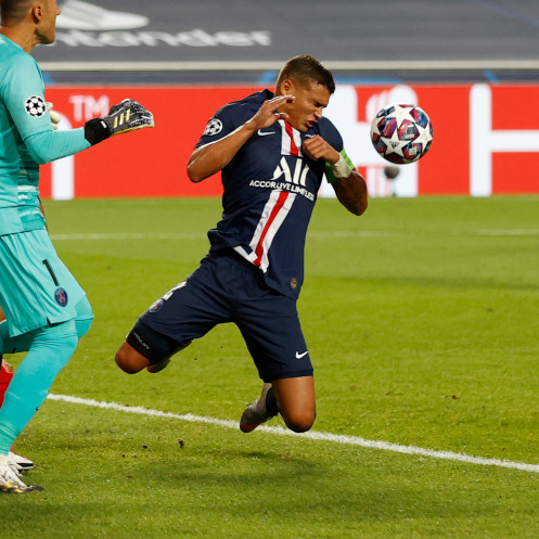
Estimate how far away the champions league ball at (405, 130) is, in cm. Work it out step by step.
Edges: (370, 133), (433, 133)
Physical size ~ 26.8 cm
Apparent size = 433 - 370 = 63 px
Focal length ~ 2830 px
Distance = focal length * physical size / apparent size = 2830 * 26.8 / 63 = 1203.9 cm
